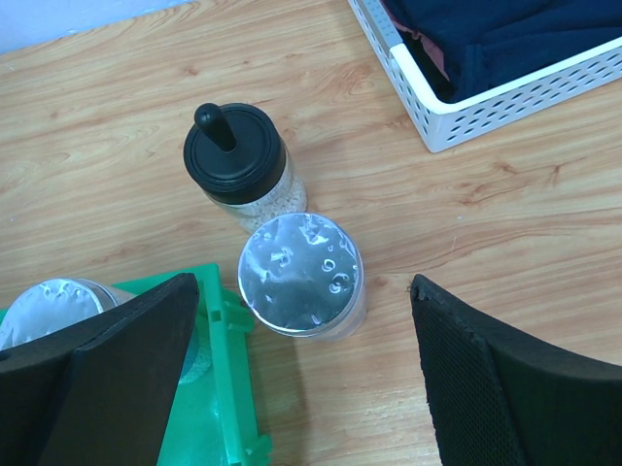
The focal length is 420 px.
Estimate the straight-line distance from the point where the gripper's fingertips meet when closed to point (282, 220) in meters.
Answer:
0.056

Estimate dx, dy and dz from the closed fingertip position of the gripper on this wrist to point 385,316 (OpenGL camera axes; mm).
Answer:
(62, -46, -176)

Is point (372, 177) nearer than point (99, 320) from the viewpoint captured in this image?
No

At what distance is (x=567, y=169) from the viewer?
1.096ft

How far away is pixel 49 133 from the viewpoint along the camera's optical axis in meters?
0.422

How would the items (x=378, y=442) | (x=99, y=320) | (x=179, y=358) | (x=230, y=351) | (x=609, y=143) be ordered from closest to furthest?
(x=99, y=320) < (x=179, y=358) < (x=230, y=351) < (x=378, y=442) < (x=609, y=143)

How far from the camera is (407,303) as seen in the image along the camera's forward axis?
32.5 centimetres

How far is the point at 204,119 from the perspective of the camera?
0.736 feet

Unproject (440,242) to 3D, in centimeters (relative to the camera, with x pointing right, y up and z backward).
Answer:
(10.4, -0.7, -33.4)

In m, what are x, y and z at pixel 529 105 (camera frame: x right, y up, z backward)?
(0.171, 0.100, -0.323)

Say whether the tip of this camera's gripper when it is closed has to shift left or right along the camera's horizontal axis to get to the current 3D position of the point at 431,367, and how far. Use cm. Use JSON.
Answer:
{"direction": "right", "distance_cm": 3.9}

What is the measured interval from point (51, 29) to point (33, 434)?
0.508m

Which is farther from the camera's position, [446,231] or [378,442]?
[446,231]

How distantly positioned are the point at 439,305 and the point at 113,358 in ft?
0.267

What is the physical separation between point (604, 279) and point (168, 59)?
437 mm

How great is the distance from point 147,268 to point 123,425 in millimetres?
286

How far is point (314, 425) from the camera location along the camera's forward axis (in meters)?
0.312

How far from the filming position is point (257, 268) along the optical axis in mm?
194

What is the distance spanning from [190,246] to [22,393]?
12.02 inches

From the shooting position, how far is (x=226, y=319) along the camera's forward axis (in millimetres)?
270

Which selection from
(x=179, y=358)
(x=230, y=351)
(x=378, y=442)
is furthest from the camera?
(x=378, y=442)

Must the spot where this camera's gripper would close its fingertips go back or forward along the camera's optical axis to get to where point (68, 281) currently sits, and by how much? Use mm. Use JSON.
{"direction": "forward", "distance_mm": 55}

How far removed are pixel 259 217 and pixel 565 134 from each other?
26.2 centimetres

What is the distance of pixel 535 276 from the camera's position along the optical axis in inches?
12.44

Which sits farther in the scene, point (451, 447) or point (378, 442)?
point (378, 442)

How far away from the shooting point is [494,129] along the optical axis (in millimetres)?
352

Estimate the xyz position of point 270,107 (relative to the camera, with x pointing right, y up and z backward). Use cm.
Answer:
(-3.8, 11.8, -39.2)
